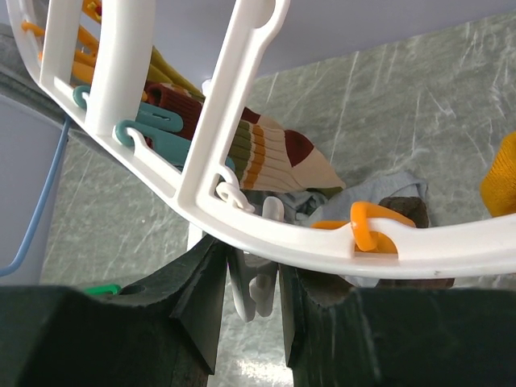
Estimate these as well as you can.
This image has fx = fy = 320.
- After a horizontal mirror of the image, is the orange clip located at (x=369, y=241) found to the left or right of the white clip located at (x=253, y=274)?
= left
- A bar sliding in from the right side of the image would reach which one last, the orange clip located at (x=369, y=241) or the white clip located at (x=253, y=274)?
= the white clip
